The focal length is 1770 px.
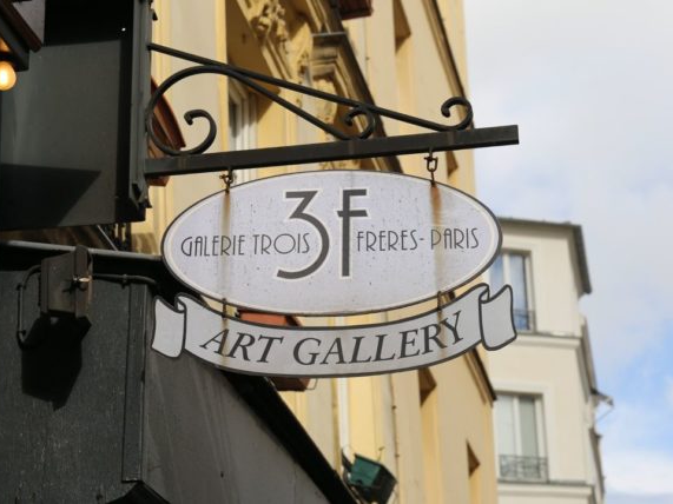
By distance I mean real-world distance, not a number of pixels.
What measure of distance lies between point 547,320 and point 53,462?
3274 centimetres

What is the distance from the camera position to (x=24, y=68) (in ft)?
22.0

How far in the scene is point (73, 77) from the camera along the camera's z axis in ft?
23.9

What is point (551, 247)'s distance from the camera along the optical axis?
39284mm

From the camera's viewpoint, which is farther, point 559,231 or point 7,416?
point 559,231

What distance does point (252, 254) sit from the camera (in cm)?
681

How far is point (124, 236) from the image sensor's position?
8.87 meters

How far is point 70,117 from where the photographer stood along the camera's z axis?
720 cm

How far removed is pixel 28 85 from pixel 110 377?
1.41 meters

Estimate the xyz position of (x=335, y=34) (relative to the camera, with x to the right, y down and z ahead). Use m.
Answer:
(-0.01, -1.83, 14.87)

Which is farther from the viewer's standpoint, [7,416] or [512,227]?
[512,227]

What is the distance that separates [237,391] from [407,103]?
12.5m

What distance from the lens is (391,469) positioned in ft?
53.0

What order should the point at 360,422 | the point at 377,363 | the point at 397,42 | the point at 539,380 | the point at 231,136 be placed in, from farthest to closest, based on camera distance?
the point at 539,380
the point at 397,42
the point at 360,422
the point at 231,136
the point at 377,363

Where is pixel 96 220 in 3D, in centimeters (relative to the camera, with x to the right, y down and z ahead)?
(-95, -12, 698)

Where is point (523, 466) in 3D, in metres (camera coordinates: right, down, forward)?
(3.90, 4.48, 36.87)

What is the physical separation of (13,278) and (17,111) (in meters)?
0.81

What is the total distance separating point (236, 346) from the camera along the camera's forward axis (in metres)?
6.56

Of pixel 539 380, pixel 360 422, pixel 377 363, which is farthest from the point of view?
pixel 539 380

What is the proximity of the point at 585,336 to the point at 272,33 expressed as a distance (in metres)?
27.9

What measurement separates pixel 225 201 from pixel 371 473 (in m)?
7.31

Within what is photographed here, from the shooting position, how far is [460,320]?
6.51 meters

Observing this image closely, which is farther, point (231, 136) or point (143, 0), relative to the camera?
point (231, 136)
